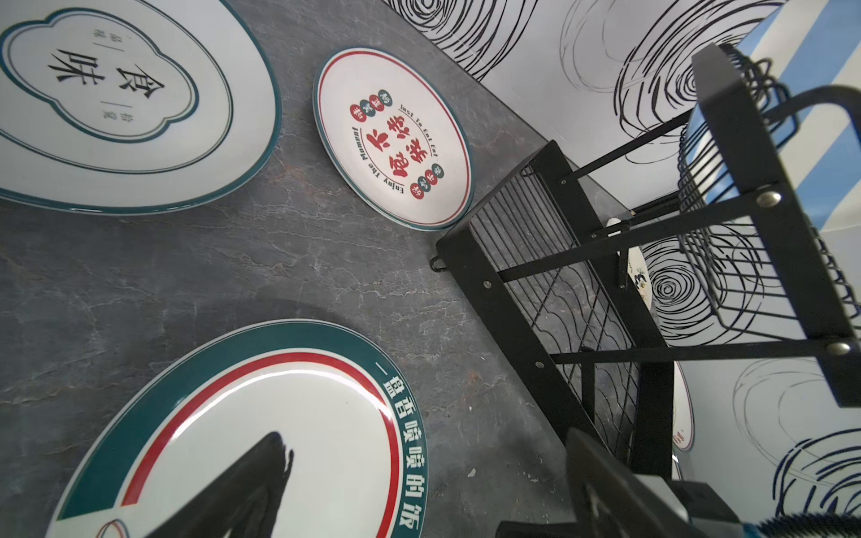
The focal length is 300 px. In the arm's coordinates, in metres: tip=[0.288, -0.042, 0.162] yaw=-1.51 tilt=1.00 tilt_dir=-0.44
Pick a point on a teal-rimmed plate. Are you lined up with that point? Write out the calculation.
Teal-rimmed plate: pixel (279, 419)
Going straight down, the gripper lands at: (294, 420)
Error right in the picture: about -0.009 m
Error up in the picture: about 0.001 m
Picture right, in the arm's axes = (cos(yaw), sin(yaw)) = (cos(-1.51), sin(-1.51)) = (0.061, -0.998)
Picture up, in the arm's axes = (-sin(yaw), cos(yaw)) = (0.998, 0.061)
Move = error right * picture right + error up * picture up = -0.009 * (0.061, -0.998) + 0.001 * (0.998, 0.061) = (0.000, 0.009) m
Target = tip + move = (0.288, -0.042) + (0.000, 0.009) = (0.288, -0.033) m
Length of the move = sqrt(0.000^2 + 0.009^2) = 0.009 m
Lined up (within 0.02 m)? 0.009 < 0.02, so yes
